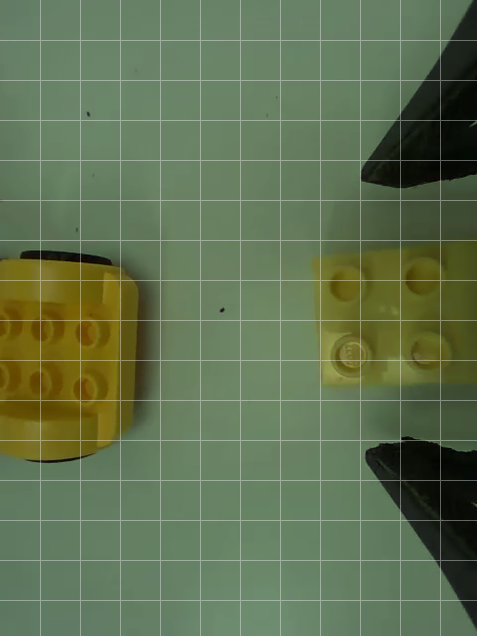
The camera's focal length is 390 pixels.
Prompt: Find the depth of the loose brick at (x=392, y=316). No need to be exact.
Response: 9 centimeters

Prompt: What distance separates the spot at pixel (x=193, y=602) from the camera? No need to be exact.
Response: 13 centimeters

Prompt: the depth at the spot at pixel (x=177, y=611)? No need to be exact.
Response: 13 centimeters

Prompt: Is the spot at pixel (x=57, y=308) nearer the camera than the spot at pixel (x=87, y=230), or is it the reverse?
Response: The spot at pixel (x=57, y=308)

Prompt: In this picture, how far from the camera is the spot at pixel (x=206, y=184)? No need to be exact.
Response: 12 centimeters

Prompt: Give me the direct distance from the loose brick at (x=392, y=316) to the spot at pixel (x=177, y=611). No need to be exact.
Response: 12 centimeters

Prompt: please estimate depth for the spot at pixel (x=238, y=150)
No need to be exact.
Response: 12 centimeters

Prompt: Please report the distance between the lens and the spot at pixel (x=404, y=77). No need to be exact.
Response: 11 centimeters

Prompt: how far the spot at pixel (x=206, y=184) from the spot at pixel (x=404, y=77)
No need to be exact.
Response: 6 centimeters

